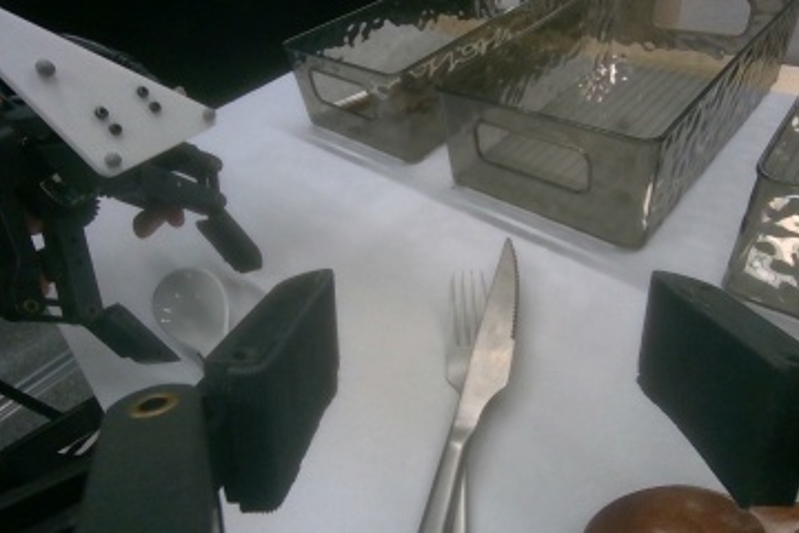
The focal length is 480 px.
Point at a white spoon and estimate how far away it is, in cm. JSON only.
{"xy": [189, 296], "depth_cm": 30.2}
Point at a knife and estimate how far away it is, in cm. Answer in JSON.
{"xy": [489, 363], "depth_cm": 23.2}
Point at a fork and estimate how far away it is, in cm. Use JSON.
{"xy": [467, 287], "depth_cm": 29.2}
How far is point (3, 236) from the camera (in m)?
0.202
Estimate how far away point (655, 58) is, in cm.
45.1
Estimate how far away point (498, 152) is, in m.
0.320
